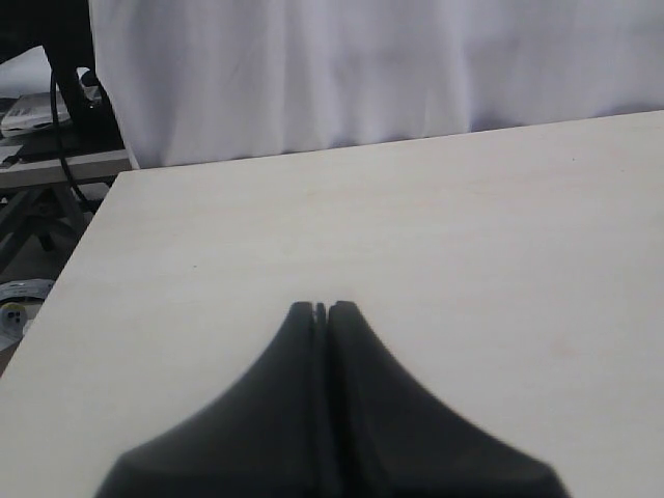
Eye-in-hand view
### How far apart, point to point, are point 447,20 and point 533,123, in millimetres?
Straight line: 200 millimetres.

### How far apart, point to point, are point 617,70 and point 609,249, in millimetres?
Straight line: 349 millimetres.

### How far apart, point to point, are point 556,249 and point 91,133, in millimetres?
Straight line: 847 millimetres.

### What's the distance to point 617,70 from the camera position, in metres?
Point 617,70 sits about 0.684 metres away.

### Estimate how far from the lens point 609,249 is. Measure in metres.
Somewhere near 0.455 metres.

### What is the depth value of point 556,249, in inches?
I'd estimate 18.2 inches.

